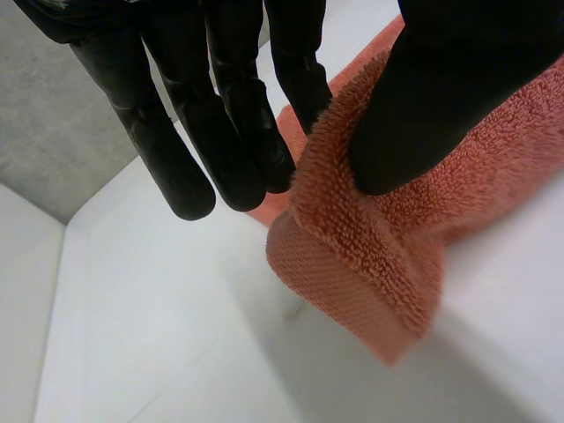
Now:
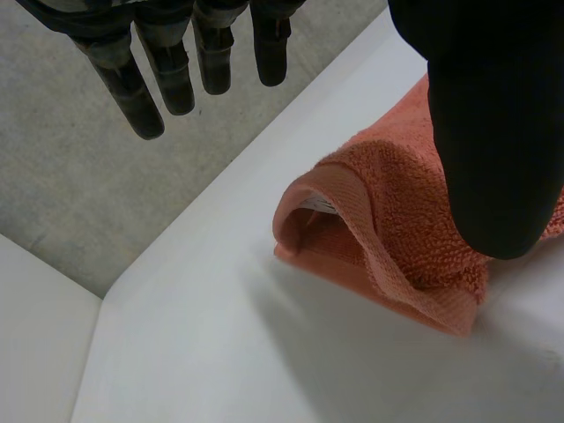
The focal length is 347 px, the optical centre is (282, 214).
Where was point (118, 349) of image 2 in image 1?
[88, 264]
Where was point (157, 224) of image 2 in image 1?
[117, 161]
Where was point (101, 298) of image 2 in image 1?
[65, 224]
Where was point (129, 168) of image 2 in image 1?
[91, 107]
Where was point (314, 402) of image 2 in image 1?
[231, 286]
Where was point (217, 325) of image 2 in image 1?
[171, 245]
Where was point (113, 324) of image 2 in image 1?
[80, 246]
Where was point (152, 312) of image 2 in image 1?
[117, 236]
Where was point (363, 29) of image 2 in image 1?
out of view
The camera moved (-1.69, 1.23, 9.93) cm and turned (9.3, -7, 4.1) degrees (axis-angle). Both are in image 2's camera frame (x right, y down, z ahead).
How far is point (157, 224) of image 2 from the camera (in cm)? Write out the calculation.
Match in image 1: (117, 161)
Lens distortion: small
Corrected for the turn = (117, 161) rotated by (-9.3, 7, -4.1) degrees = (166, 229)
Shift in x = 166 - 157 = 9 px, too small to triangulate
Depth: about 61.7 cm
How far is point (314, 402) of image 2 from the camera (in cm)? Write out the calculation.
Match in image 1: (231, 286)
Lens distortion: small
Corrected for the turn = (231, 286) rotated by (-9.3, 7, -4.1) degrees = (280, 348)
Shift in y = 348 - 402 = -54 px
Pixels from centre = 348 - 214 = 134 px
Depth = (focal length * move down - pixels from centre * move ahead) / shift = (347 * 1.23 - 134 * 9.93) / (-54) = (426.81 - 1330.62) / (-54) = -903.81 / (-54) = 16.7 cm
